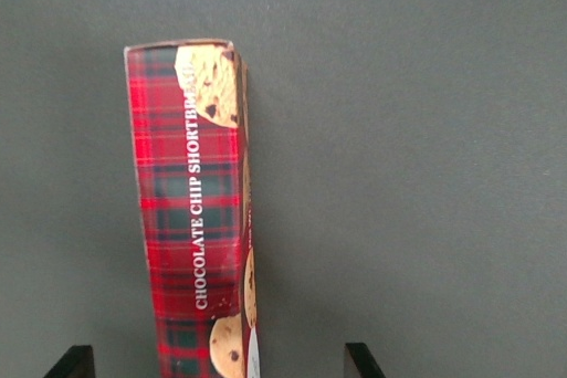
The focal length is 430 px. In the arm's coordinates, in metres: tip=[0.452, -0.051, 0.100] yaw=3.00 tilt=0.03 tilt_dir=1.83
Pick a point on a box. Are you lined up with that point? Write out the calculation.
Box: at (186, 85)
Where the gripper would land: (217, 333)
Offset right in the image ≈ -0.009 m
Offset up in the image ≈ 0.097 m
Image right, in the arm's axes = (cos(yaw), sin(yaw)) = (cos(3.00), sin(3.00)) = (-0.990, 0.141)
Image up, in the arm's axes = (-sin(yaw), cos(yaw)) = (-0.141, -0.990)
Move = offset right × image right + offset up × image up = -0.009 × (-0.990, 0.141) + 0.097 × (-0.141, -0.990) = (-0.005, -0.097) m
Target = tip + move = (0.452, -0.051) + (-0.005, -0.097) = (0.447, -0.148) m
Distance to move = √((-0.005)² + (-0.097)²) = 0.097 m
Lined up (within 0.02 m)? 0.097 ≥ 0.02, so no
